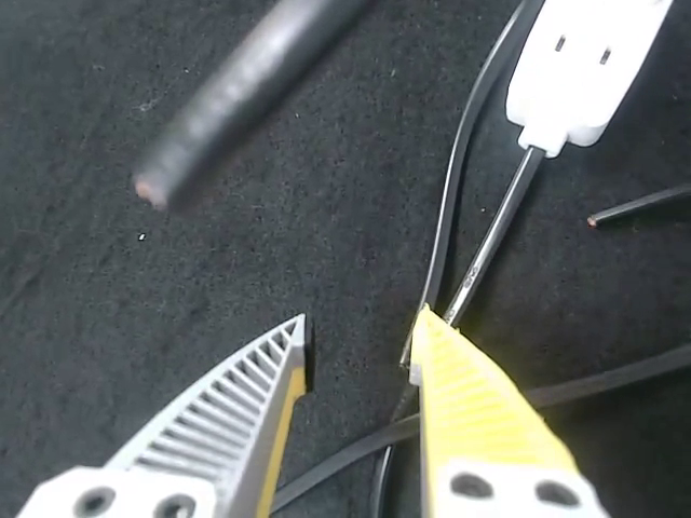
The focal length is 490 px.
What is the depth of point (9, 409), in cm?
17.0
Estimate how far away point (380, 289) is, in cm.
14.7
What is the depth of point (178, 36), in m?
0.18
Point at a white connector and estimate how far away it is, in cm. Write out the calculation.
Pixel: (586, 48)
Edge pixels: (527, 40), (628, 88)
Size in the image = √((628 − 527)² + (88 − 40)²) = 112 px
Real size ≈ 2.9 cm
Depth = focal length × real size / size in the image = 490 × 2.9 / 112 = 12.7 cm
